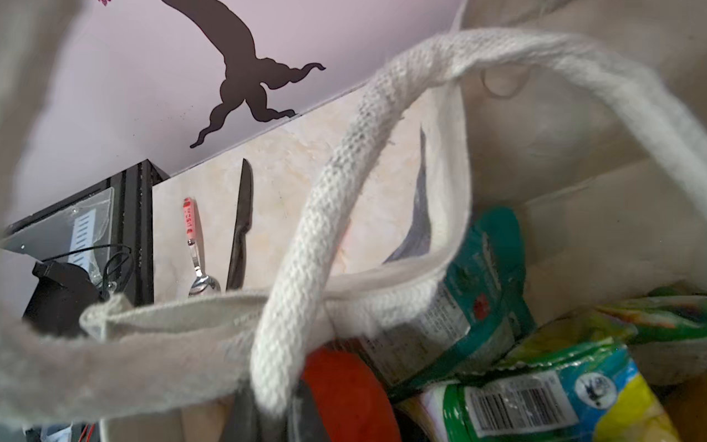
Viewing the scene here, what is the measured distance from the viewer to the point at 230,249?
0.436m

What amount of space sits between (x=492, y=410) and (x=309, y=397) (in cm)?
11.9

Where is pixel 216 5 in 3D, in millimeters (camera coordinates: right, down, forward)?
(-183, -270, 452)

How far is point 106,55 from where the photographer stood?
0.431 meters

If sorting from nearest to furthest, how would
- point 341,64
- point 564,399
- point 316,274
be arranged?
point 316,274, point 564,399, point 341,64

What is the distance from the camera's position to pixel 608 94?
128 mm

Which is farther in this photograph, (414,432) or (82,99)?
(82,99)

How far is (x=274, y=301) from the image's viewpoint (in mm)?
85

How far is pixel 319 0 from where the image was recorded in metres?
0.509

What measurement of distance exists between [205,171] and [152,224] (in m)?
0.104

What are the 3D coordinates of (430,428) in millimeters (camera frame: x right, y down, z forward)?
(31, 86, 187)

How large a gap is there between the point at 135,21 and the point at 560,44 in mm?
493

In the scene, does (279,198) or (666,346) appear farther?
(279,198)

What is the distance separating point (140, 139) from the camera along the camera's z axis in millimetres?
533

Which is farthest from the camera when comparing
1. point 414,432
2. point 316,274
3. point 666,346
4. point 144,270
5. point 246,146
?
point 246,146

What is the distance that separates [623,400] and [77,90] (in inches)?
23.57

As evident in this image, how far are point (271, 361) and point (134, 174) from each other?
582mm

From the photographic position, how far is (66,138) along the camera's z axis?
481mm

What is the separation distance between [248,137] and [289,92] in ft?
0.333

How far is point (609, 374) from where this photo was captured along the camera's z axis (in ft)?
0.560

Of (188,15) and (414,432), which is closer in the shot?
(414,432)

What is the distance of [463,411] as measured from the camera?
0.180 m

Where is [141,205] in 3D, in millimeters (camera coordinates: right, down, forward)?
(-317, -21, 502)
